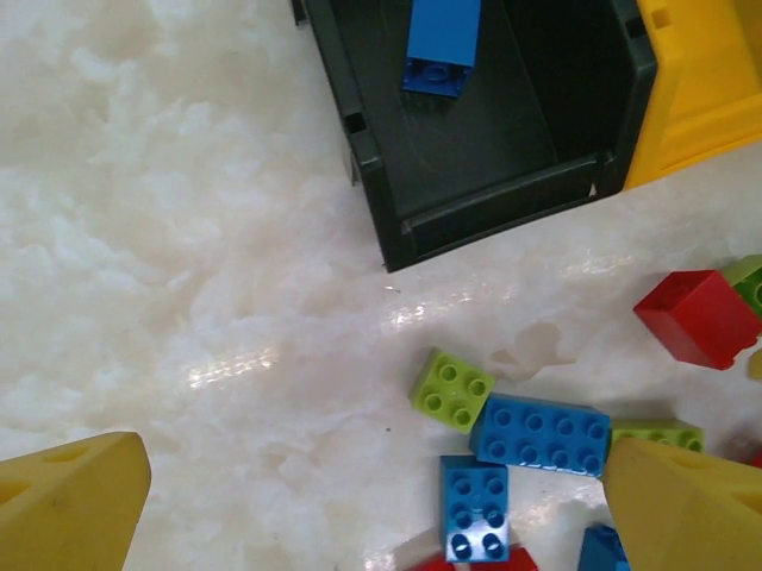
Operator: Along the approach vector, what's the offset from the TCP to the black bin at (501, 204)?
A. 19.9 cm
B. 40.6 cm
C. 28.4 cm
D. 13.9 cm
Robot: D.
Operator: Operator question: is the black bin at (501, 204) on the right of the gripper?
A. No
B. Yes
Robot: B.
